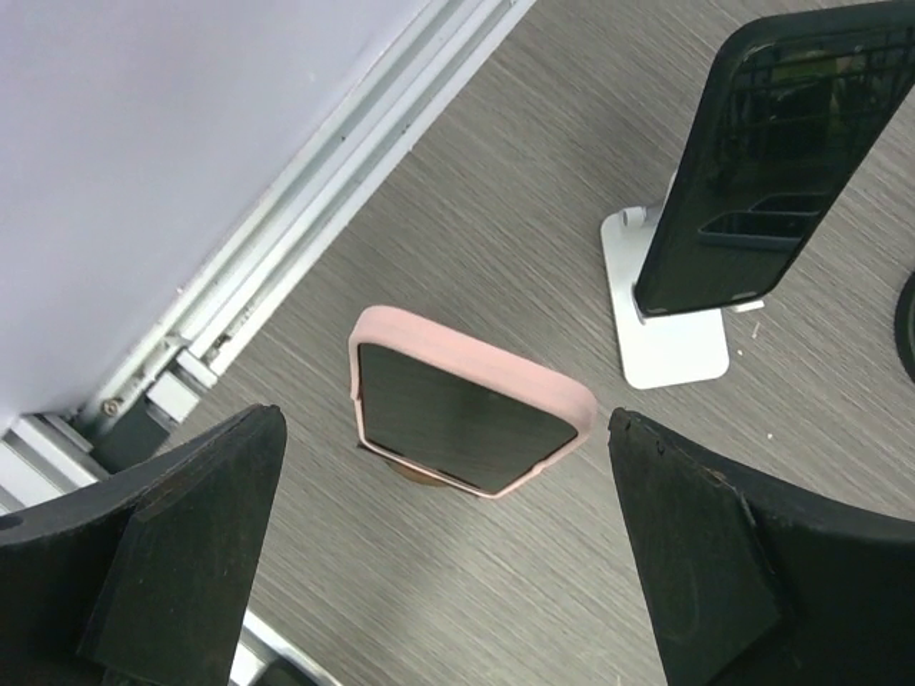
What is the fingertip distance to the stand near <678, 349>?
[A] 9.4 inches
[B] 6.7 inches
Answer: A
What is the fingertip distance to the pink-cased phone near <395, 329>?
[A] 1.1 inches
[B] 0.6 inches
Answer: A
